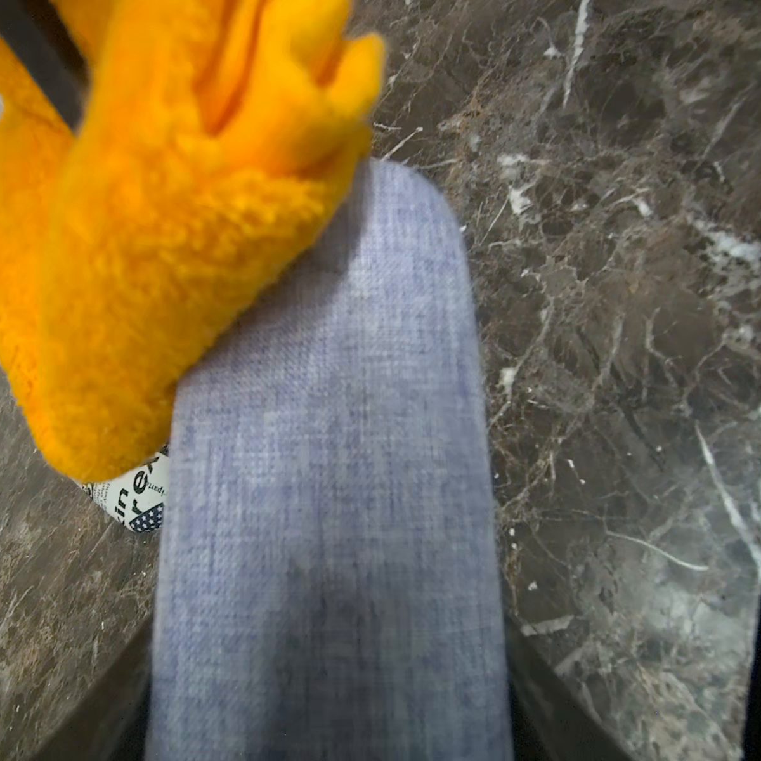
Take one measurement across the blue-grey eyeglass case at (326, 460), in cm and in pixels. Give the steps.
True size ≈ 5.7 cm
Opposite edges: (170, 460), (489, 460)
Size in pixels = 489 − 170 = 319 px
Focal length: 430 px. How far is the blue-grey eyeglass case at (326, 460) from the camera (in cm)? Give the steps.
Distance from the camera = focal length × true size / size in pixels = 430 × 5.7 / 319 = 7.7 cm
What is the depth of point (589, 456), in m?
0.16
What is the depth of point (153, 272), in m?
0.06
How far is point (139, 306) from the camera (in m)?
0.07
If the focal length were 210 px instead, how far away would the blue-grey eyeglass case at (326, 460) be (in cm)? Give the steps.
Distance from the camera = focal length × true size / size in pixels = 210 × 5.7 / 319 = 3.8 cm
